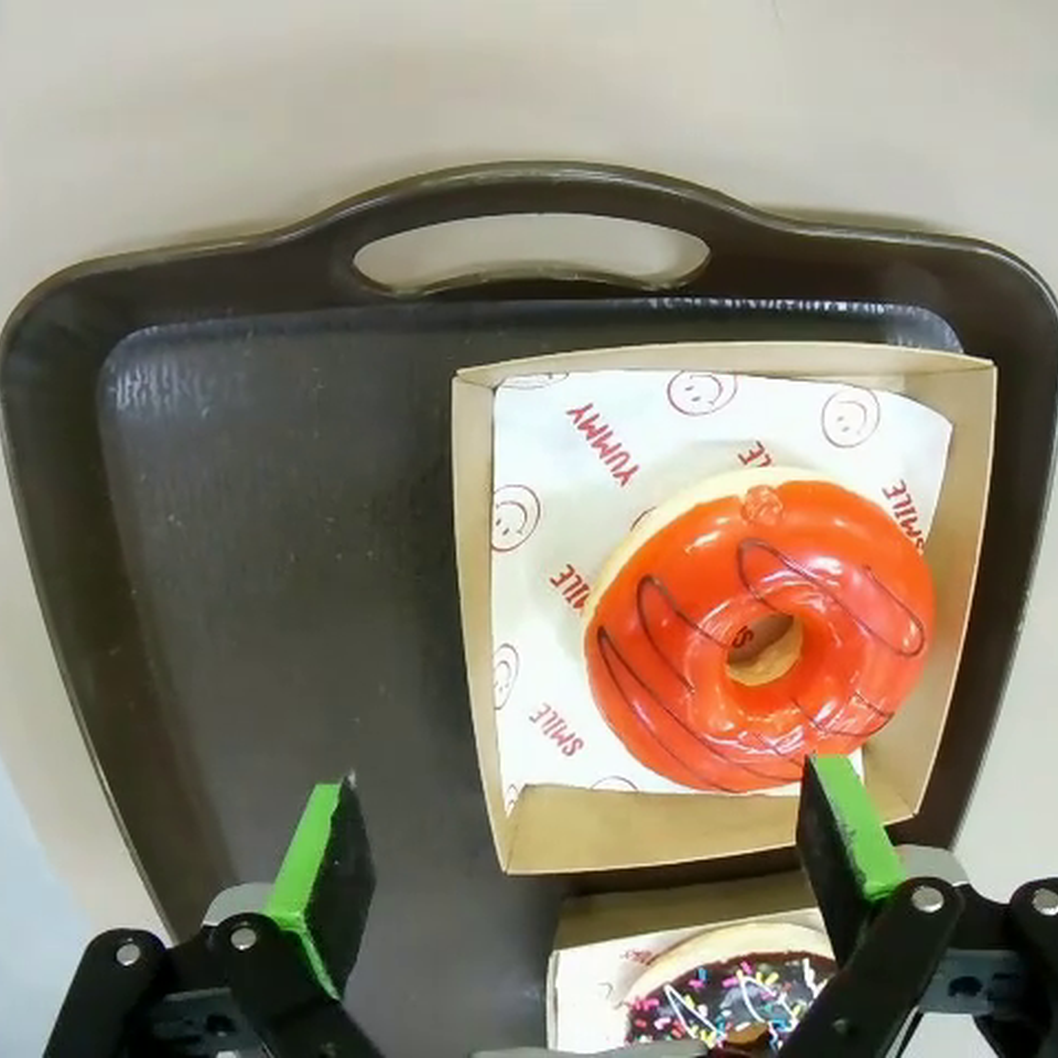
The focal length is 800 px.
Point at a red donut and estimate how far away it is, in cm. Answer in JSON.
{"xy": [779, 545], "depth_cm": 18.1}
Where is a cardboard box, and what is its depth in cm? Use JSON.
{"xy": [558, 827], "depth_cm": 23.7}
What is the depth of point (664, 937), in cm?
25.1
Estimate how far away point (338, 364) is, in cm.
19.7
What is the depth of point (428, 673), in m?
0.232
